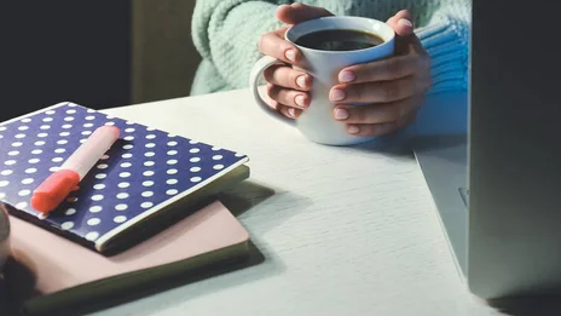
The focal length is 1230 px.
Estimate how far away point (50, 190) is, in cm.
91.4
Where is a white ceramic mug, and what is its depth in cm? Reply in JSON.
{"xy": [325, 75], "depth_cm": 105.1}
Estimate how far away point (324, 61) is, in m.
1.044
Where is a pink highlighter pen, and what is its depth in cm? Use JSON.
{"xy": [74, 170], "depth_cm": 94.9}
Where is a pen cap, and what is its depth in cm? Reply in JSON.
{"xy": [55, 190], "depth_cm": 91.7}
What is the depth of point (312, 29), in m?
1.110
